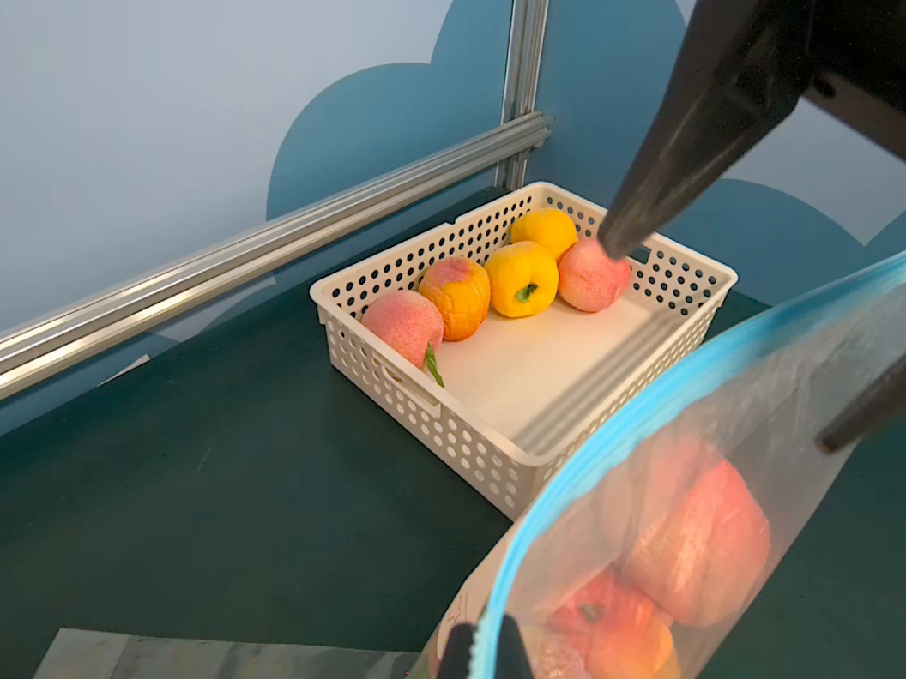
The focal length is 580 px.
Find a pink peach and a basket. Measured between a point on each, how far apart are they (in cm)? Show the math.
Pink peach: pixel (408, 324), depth: about 48.2 cm
Basket: pixel (540, 377), depth: about 52.5 cm
Gap across the image: about 12.4 cm
Depth gap = 52.5 - 48.2 = 4.3 cm
Distance = sqrt(gap across the image^2 + depth gap^2) = sqrt(12.4^2 + 4.3^2) = 13.1 cm
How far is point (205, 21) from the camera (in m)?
0.450
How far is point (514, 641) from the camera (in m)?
0.086
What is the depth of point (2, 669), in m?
0.315
